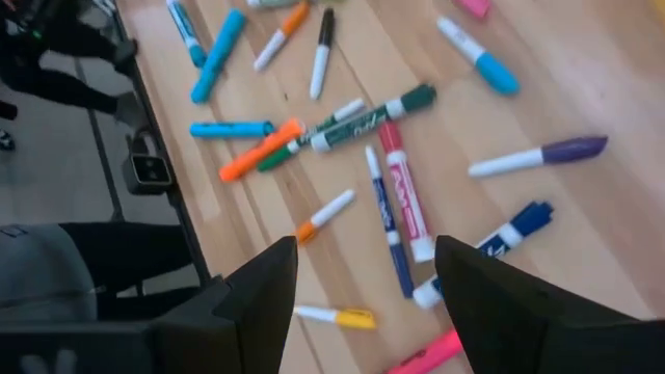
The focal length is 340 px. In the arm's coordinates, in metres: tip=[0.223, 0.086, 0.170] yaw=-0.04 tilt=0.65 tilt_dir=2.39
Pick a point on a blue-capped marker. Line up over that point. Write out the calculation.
Blue-capped marker: pixel (490, 68)
Where the gripper would land: (461, 223)
Gap right in the image ≈ 0.024 m
Gap up in the image ≈ 0.117 m
Image right, in the arm's axes = (cos(yaw), sin(yaw)) = (cos(-0.04), sin(-0.04)) = (0.999, -0.040)
Image up, in the arm's axes = (-sin(yaw), cos(yaw)) = (0.040, 0.999)
Move = gap right × image right + gap up × image up = 0.024 × (0.999, -0.040) + 0.117 × (0.040, 0.999) = (0.029, 0.116) m
Goal = tip + move = (0.223, 0.086) + (0.029, 0.116) = (0.252, 0.202) m
Distance to move = √(0.029² + 0.116²) = 0.120 m
Lined up before moving (within 0.02 m)? 0.120 ≥ 0.02, so no
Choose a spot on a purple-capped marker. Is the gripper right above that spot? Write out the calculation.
Purple-capped marker: pixel (578, 149)
Where the gripper would land: (461, 223)
Gap right in the image ≈ 0.077 m
Gap up in the image ≈ 0.052 m
Image right, in the arm's axes = (cos(yaw), sin(yaw)) = (cos(-0.04), sin(-0.04)) = (0.999, -0.040)
Image up, in the arm's axes = (-sin(yaw), cos(yaw)) = (0.040, 0.999)
Move = gap right × image right + gap up × image up = 0.077 × (0.999, -0.040) + 0.052 × (0.040, 0.999) = (0.079, 0.049) m
Goal = tip + move = (0.223, 0.086) + (0.079, 0.049) = (0.302, 0.135) m
Distance to move = √(0.079² + 0.049²) = 0.093 m
Lined up (within 0.02 m)? 0.093 ≥ 0.02, so no
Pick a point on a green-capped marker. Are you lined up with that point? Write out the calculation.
Green-capped marker: pixel (417, 99)
Where the gripper would land: (461, 223)
Gap right in the image ≈ -0.031 m
Gap up in the image ≈ 0.101 m
Image right, in the arm's axes = (cos(yaw), sin(yaw)) = (cos(-0.04), sin(-0.04)) = (0.999, -0.040)
Image up, in the arm's axes = (-sin(yaw), cos(yaw)) = (0.040, 0.999)
Move = gap right × image right + gap up × image up = -0.031 × (0.999, -0.040) + 0.101 × (0.040, 0.999) = (-0.027, 0.102) m
Goal = tip + move = (0.223, 0.086) + (-0.027, 0.102) = (0.196, 0.188) m
Distance to move = √((-0.027)² + 0.102²) = 0.106 m
Lined up (within 0.02 m)? 0.106 ≥ 0.02, so no
